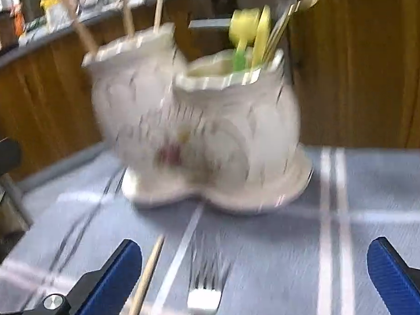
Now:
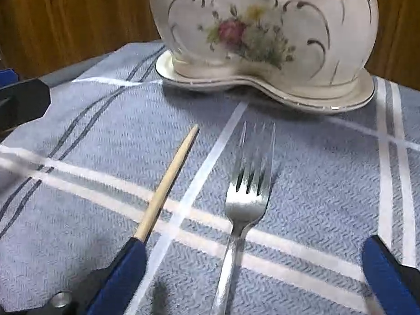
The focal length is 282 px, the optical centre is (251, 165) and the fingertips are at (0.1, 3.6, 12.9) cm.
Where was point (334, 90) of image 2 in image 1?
[270, 186]
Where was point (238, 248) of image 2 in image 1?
out of view
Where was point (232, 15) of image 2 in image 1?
[167, 140]
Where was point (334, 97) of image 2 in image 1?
[272, 192]
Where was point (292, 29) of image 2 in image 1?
[215, 146]
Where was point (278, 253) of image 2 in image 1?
out of view
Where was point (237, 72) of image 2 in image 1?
[188, 181]
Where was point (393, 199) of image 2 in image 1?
[333, 275]
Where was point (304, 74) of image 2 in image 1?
[236, 181]
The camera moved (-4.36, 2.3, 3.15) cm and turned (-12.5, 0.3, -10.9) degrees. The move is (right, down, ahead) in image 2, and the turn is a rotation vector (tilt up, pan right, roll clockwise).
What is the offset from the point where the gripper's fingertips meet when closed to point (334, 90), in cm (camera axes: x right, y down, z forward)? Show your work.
Same point in image 1: (270, 186)
Lens distortion: too large to triangulate
Depth ≈ 18.6 cm
Right of the camera ≈ 5.8 cm
Down from the camera ≈ -5.2 cm
From the fingertips = (right, down, depth) − fingertips = (5.8, -5.2, 18.6) − (0.1, 3.6, 12.9) = (5.7, -8.8, 5.7) cm
Would the fingertips close on that exact spot? no
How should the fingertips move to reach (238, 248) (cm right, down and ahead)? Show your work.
Same point in image 1: out of view, so can't triangulate
Depth ≈ 13.7 cm
Right of the camera ≈ -0.6 cm
Down from the camera ≈ 4.2 cm
From the fingertips = (right, down, depth) − fingertips = (-0.6, 4.2, 13.7) − (0.1, 3.6, 12.9) = (-0.7, 0.6, 0.8) cm
Would the fingertips close on that exact spot? maybe
